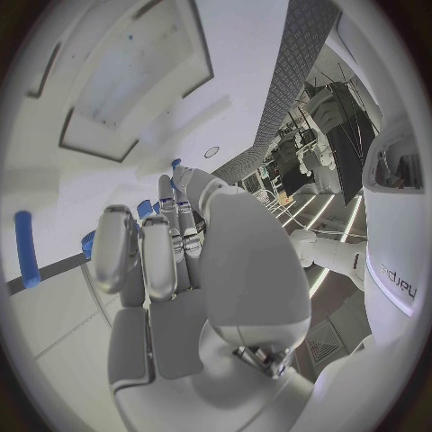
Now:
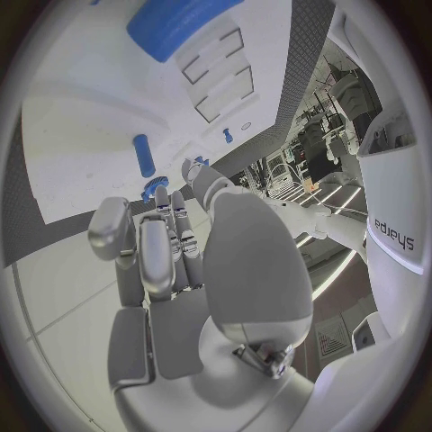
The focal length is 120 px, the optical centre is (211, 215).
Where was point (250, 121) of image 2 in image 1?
[218, 145]
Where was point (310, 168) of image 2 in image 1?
[285, 183]
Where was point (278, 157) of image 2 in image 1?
[253, 175]
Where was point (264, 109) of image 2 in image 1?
[239, 125]
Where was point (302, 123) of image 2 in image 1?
[276, 141]
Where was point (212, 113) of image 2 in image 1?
[123, 144]
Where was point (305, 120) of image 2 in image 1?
[278, 138]
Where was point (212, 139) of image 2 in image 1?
[158, 177]
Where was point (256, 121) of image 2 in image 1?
[226, 144]
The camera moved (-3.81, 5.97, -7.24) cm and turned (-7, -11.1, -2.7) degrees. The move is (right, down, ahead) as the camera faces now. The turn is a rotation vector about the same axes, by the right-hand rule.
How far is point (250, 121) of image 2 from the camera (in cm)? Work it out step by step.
In image 1: (218, 145)
Lens distortion: too large to triangulate
Estimated depth ≈ 20.2 cm
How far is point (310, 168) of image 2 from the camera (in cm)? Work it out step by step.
In image 1: (285, 183)
Lens distortion: too large to triangulate
Estimated depth ≈ 215.0 cm
